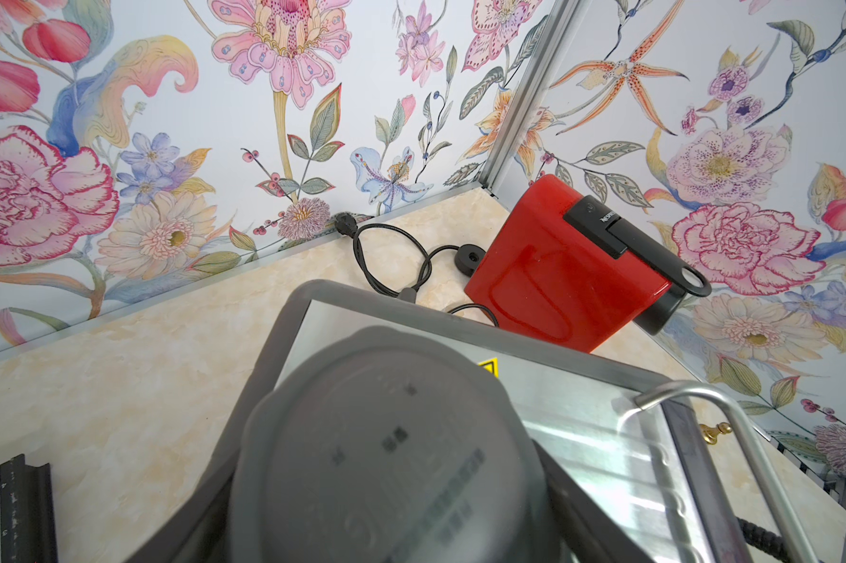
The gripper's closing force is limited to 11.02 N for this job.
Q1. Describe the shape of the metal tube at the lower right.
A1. A curved, bent tube

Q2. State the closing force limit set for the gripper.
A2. The gripper's closing force limit is 11.02 N.

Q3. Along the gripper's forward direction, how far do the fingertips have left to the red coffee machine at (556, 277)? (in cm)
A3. 29.6

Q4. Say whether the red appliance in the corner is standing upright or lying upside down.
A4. The red appliance is standing upright on the counter.

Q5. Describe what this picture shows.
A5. A grey gripper part fills the lower foreground over a countertop with a metal sink-like surface, a red appliance and a black cable, against walls covered in colourful floral patterns.

